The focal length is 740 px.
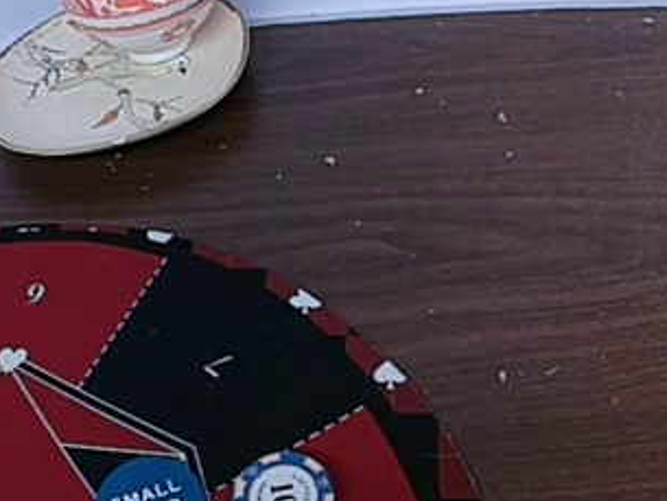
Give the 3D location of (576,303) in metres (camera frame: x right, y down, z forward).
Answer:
(0.120, 0.027, 0.354)

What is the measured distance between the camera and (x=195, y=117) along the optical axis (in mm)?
477

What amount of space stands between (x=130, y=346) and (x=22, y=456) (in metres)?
0.076

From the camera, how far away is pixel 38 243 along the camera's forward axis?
406 mm

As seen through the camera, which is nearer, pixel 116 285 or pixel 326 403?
pixel 326 403

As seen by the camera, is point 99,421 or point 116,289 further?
point 116,289

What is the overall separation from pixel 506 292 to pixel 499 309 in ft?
0.039

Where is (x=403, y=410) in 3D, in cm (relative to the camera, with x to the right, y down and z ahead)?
(3.1, 7.0, 32.1)

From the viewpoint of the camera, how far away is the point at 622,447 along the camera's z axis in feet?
0.987

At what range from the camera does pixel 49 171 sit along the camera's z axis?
17.84 inches

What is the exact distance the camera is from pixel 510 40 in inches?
20.08

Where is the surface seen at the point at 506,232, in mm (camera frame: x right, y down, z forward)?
(92, -9, 389)

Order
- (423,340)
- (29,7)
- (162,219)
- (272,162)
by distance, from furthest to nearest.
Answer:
(29,7) > (272,162) > (162,219) > (423,340)

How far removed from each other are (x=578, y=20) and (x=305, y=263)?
30.2 centimetres

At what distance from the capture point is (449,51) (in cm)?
50.7

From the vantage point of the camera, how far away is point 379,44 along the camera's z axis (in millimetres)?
519

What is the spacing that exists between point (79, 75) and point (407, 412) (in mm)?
349

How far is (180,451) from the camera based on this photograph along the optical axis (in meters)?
0.315

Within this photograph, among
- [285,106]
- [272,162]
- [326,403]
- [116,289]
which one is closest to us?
[326,403]

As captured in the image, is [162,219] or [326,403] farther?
[162,219]

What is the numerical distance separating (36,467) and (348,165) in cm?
24.2

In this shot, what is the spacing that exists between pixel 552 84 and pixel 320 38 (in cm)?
17.3

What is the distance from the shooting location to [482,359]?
13.30 inches
